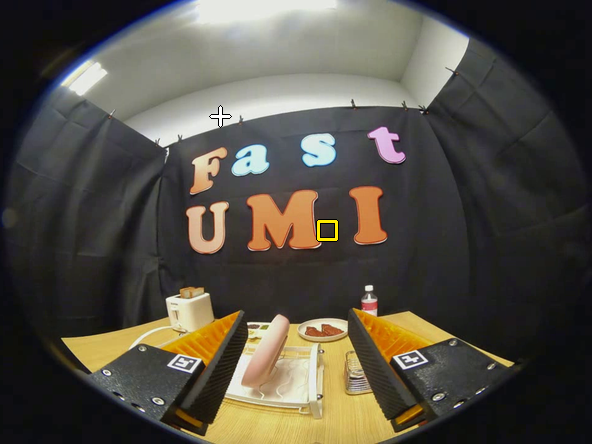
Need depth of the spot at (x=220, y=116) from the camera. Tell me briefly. Approximately 1347 millimetres.
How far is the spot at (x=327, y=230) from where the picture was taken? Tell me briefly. I'd say 897 millimetres.
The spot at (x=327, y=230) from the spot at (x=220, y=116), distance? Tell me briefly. 1352 millimetres
